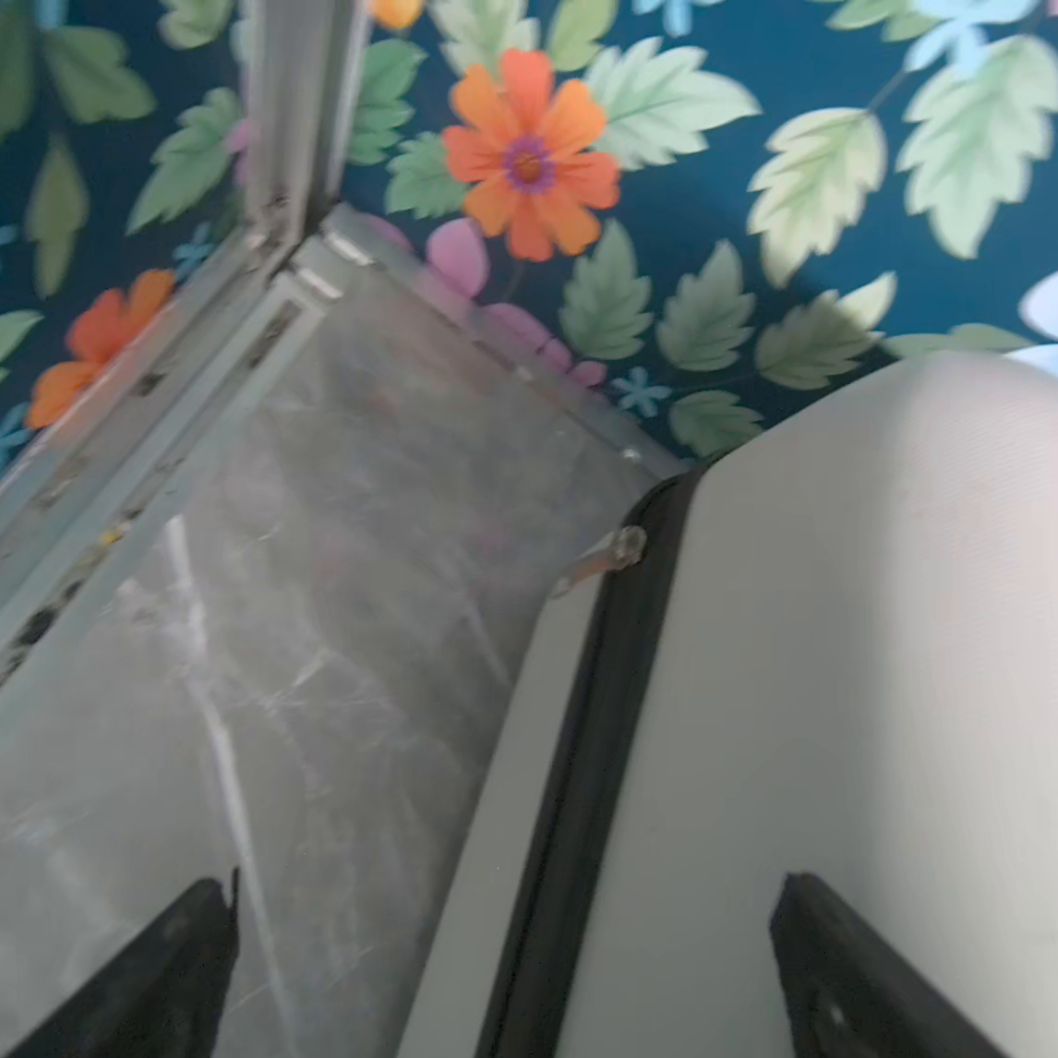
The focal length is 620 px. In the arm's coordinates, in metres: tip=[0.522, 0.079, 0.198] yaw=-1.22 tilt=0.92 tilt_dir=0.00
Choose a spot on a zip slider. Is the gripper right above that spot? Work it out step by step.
Zip slider: at (618, 551)
Going straight down, the gripper lands at: (324, 857)
Error right in the picture: about 0.076 m
Error up in the picture: about 0.096 m
Picture right, in the arm's axes = (cos(yaw), sin(yaw)) = (cos(-1.22), sin(-1.22)) = (0.344, -0.939)
Picture up, in the arm's axes = (-sin(yaw), cos(yaw)) = (0.939, 0.344)
Move = error right * picture right + error up * picture up = 0.076 * (0.344, -0.939) + 0.096 * (0.939, 0.344) = (0.116, -0.038) m
New position = tip + move = (0.522, 0.079) + (0.116, -0.038) = (0.638, 0.041) m
Distance to move = sqrt(0.116^2 + (-0.038)^2) = 0.122 m
Lined up (within 0.02 m)? 0.122 >= 0.02, so no
